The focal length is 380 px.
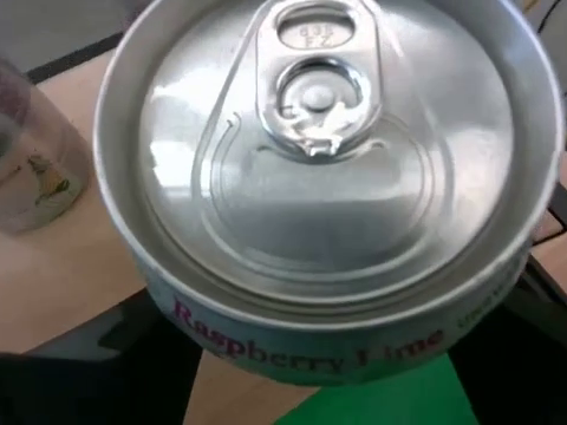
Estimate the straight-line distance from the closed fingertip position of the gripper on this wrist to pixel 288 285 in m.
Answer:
0.051

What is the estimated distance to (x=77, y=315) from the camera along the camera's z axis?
0.526 feet

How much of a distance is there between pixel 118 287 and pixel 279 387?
0.078 metres

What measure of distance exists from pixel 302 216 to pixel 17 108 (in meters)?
0.121

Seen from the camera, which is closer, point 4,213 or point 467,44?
point 467,44

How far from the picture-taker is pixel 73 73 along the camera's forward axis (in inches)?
7.97

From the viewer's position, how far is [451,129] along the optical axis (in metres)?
0.067

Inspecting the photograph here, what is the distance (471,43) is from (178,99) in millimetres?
57

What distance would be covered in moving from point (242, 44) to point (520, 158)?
0.179ft

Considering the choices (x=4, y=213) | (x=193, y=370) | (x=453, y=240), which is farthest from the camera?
(x=4, y=213)

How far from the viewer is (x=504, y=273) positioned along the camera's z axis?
0.188ft

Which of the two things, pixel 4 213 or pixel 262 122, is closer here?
pixel 262 122

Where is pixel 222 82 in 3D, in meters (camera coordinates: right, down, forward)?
(-0.011, -0.025, 0.073)

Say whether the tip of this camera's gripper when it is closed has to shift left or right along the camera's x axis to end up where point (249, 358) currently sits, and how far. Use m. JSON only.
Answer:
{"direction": "left", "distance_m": 0.019}

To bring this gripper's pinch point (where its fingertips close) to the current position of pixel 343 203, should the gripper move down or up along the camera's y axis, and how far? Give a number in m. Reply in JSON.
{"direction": "up", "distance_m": 0.020}

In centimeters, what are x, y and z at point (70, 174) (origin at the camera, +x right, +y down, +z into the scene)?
(-9.0, -1.6, 16.4)

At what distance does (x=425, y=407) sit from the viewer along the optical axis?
278 millimetres

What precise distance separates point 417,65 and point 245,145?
1.39 inches

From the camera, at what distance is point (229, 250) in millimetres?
63

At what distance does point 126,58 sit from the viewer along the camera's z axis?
0.240ft

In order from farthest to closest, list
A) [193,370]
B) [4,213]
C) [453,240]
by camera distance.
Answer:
[4,213] > [193,370] > [453,240]

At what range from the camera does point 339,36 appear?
0.234 feet

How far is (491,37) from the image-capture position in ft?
0.223

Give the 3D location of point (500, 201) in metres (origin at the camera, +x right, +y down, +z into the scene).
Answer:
(0.035, -0.002, 0.062)

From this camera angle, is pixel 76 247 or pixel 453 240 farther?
pixel 76 247

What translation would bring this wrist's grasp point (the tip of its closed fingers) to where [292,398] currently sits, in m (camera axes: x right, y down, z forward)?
(-0.010, 0.055, 0.043)
